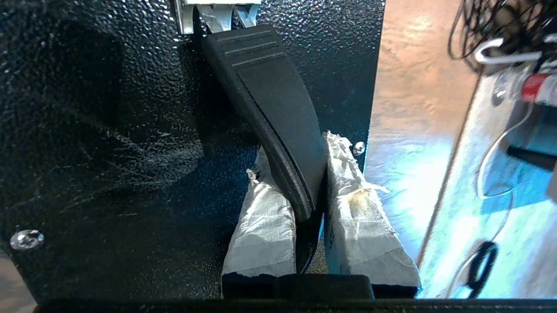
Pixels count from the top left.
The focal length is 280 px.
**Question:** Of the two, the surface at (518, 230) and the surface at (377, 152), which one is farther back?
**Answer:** surface at (518, 230)

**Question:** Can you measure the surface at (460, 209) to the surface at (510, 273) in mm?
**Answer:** 752

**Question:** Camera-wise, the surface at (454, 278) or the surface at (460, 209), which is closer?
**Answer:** surface at (460, 209)

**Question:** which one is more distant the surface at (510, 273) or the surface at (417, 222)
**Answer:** surface at (510, 273)

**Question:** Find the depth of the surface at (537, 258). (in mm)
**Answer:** 1399

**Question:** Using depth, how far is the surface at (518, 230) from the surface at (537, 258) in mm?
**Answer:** 448

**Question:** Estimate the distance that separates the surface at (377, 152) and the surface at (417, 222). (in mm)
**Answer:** 299

